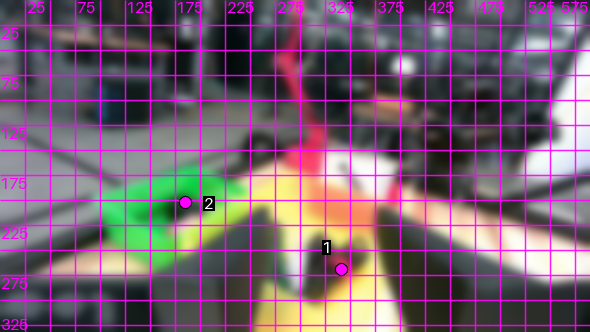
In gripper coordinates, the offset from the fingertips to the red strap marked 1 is 0.039 m right, 0.168 m down and 0.185 m forward.
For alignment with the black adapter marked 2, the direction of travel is left.
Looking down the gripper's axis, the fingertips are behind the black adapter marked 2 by 0.254 m.
